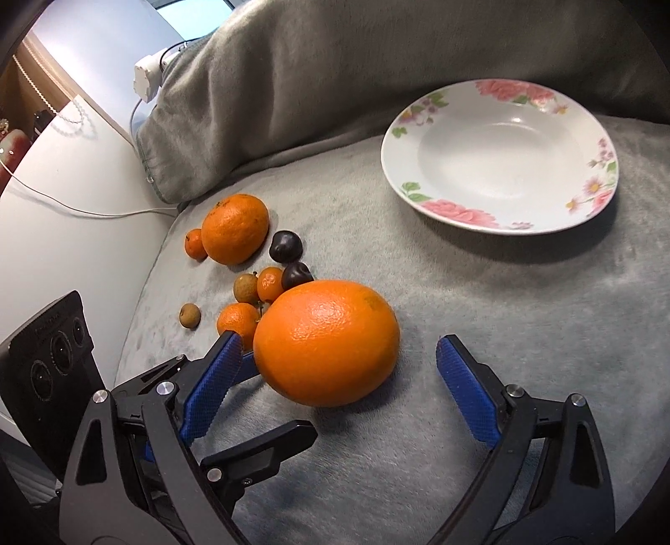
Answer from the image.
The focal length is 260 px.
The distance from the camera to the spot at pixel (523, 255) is 12.1 cm.
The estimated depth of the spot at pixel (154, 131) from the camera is 31.5 cm.
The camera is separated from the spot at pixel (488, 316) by 11.7 cm.
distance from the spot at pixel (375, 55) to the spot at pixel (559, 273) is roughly 22.0 cm
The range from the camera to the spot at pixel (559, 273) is 10.3 cm.
